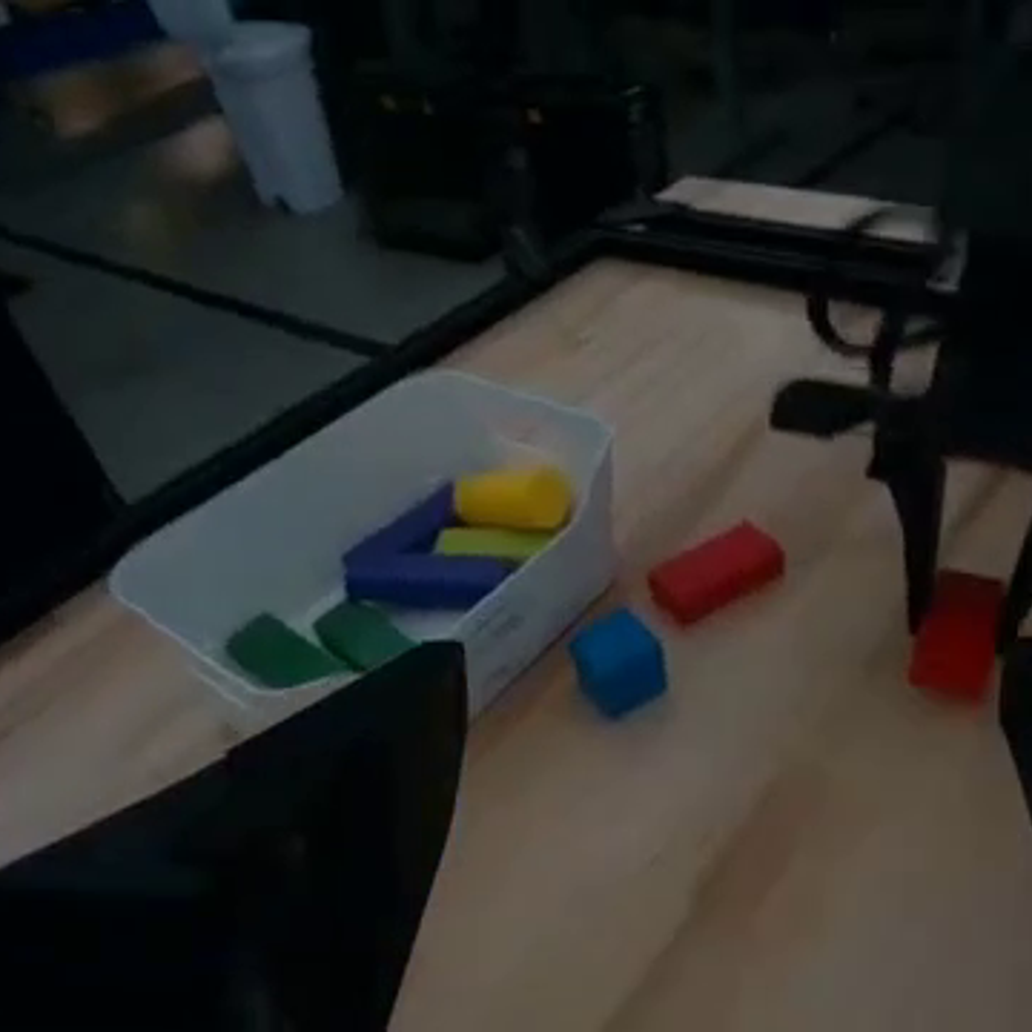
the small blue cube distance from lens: 0.386m
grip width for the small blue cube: 0.041m
